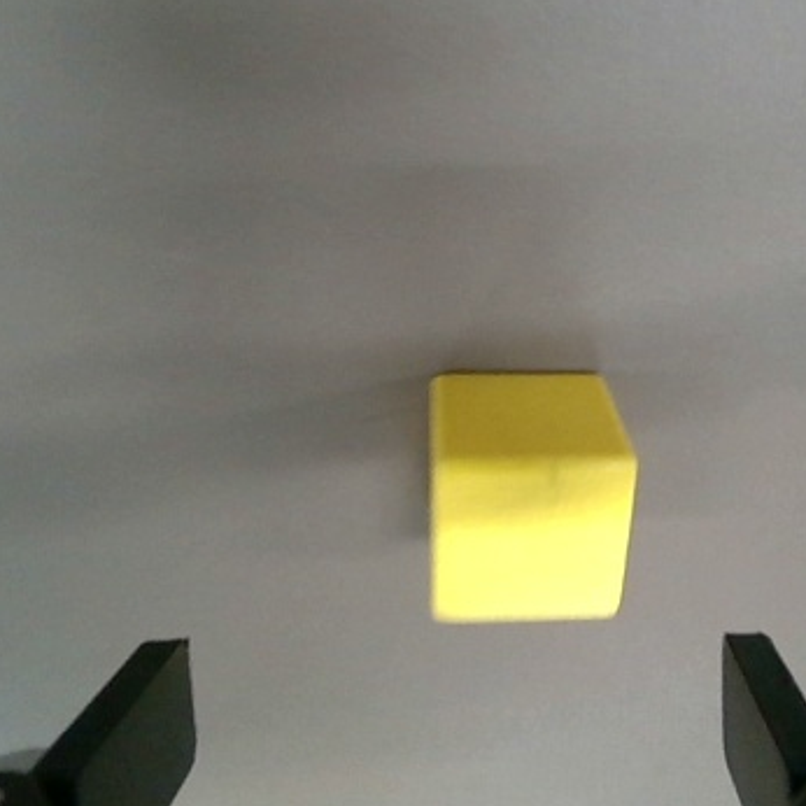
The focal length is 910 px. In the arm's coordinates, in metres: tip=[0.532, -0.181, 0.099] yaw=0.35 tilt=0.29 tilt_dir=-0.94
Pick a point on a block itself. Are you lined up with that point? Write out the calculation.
Block itself: at (532, 495)
Spot straight below the gripper: (451, 491)
Gap right in the image ≈ 0.020 m
Gap up in the image ≈ -0.002 m
Image right, in the arm's axes = (cos(yaw), sin(yaw)) = (cos(0.35), sin(0.35)) = (0.939, 0.343)
Image up, in the arm's axes = (-sin(yaw), cos(yaw)) = (-0.343, 0.939)
Move = gap right · image right + gap up · image up = 0.020 · (0.939, 0.343) + (-0.002) · (-0.343, 0.939) = (0.019, 0.005) m
Target = tip + move = (0.532, -0.181) + (0.019, 0.005) = (0.551, -0.176) m
Distance to move = √(0.019² + 0.005²) = 0.01965 m
Lined up (within 0.02 m)? 0.01965 < 0.02, so yes
